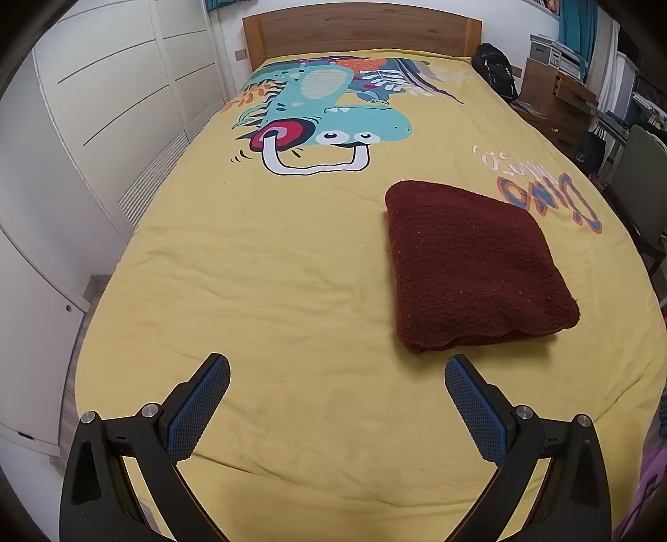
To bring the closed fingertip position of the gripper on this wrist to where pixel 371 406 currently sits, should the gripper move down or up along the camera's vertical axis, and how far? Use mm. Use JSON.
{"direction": "down", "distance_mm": 102}

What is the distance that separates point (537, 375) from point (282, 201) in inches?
19.27

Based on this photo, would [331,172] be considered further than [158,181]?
No

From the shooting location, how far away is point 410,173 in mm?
463

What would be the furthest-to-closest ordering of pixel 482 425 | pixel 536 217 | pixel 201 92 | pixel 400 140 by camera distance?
pixel 201 92 → pixel 400 140 → pixel 536 217 → pixel 482 425

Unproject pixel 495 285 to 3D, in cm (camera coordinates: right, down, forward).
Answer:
(17.6, 0.6, 25.0)

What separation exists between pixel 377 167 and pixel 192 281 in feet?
1.32

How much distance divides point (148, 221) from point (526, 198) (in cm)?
84.5

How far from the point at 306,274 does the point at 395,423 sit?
0.725 ft

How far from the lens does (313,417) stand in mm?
250

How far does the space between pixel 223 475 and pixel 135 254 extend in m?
0.45

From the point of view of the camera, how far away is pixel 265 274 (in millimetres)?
354

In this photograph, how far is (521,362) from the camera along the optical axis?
255 mm

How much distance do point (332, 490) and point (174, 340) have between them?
0.28 m

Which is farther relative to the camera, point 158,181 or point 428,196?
point 158,181

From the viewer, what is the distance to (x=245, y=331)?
309mm

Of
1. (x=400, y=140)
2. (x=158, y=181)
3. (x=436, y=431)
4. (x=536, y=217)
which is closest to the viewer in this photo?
(x=436, y=431)

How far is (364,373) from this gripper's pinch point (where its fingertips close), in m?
0.16

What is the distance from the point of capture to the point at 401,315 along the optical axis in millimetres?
270

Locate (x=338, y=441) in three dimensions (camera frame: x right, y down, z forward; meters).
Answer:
(0.001, 0.171, 0.235)

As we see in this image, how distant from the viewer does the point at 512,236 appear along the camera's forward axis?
0.28 meters

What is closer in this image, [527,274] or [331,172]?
[527,274]

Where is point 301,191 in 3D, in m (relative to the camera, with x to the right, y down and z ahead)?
(-0.068, -0.164, 0.450)

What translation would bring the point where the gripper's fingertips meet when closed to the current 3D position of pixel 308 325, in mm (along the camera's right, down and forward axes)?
(-36, 20, 179)

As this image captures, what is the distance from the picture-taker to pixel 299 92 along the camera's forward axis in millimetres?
834

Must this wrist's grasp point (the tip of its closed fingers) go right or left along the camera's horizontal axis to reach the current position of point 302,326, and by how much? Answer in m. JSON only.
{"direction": "left", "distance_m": 0.043}

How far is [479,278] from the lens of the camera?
25.5cm
